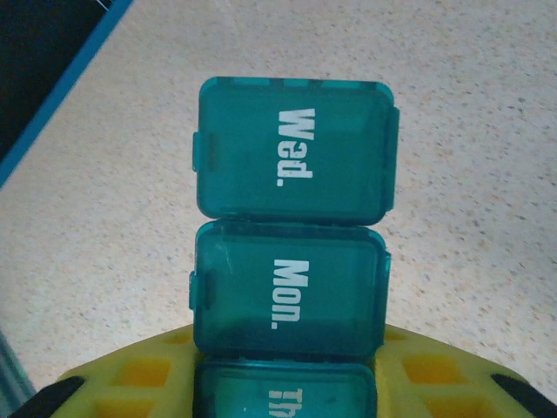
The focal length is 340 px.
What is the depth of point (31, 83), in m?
0.574
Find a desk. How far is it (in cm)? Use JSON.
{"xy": [487, 131], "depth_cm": 26.1}
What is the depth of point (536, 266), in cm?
21.8
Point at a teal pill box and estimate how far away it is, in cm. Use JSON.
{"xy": [291, 262], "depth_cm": 6.8}
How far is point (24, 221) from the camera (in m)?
0.472
